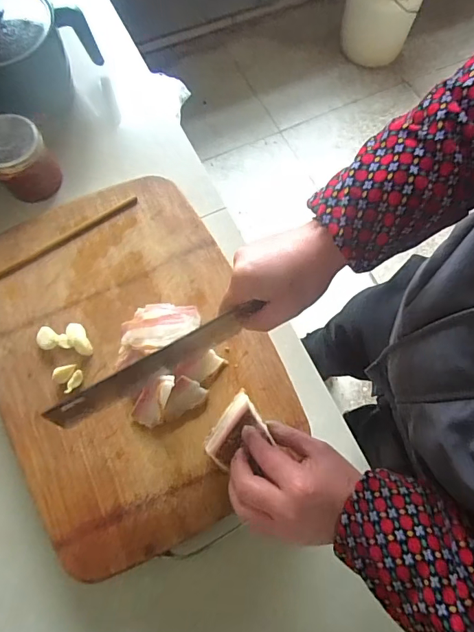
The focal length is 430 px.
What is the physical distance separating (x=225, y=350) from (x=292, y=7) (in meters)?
1.81

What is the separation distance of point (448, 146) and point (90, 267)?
425 mm

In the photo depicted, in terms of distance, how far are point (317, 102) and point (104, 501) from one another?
157.0 cm

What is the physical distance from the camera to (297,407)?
0.49 meters

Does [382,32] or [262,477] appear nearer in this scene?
[262,477]

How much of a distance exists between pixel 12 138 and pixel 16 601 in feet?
1.77

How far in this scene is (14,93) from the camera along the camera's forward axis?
1.969ft

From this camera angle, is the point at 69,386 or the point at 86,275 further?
the point at 86,275

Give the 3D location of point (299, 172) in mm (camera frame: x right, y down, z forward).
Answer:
(221, -505, 1450)

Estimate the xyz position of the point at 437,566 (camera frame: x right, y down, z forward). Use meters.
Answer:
(0.150, 0.186, 0.327)

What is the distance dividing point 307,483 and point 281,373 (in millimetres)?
161

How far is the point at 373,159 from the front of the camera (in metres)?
0.33

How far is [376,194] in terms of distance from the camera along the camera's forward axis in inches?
12.80

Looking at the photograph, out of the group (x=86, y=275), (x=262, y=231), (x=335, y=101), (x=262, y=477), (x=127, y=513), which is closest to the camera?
(x=262, y=477)

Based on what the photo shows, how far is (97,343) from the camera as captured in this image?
1.700ft

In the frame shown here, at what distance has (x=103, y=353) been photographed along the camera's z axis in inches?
20.32

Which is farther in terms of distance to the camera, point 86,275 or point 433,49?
point 433,49

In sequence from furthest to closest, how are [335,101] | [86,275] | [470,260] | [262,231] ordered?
[335,101] > [262,231] > [86,275] > [470,260]

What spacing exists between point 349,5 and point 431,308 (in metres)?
1.70

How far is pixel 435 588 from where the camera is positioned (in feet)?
1.06

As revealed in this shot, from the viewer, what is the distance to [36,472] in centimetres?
47.7

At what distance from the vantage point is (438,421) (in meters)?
0.32

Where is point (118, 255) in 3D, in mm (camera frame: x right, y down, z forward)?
(-152, -79, 548)
